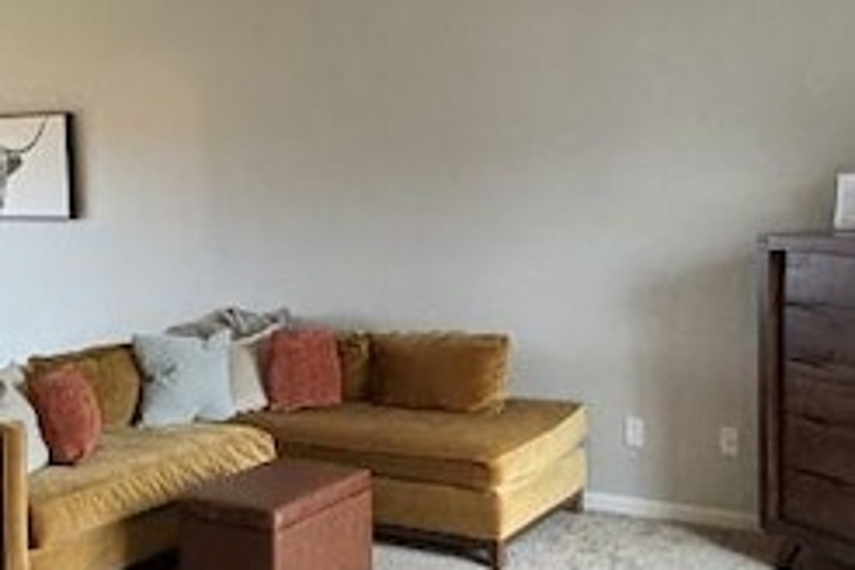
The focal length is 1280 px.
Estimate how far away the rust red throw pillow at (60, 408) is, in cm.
464.1
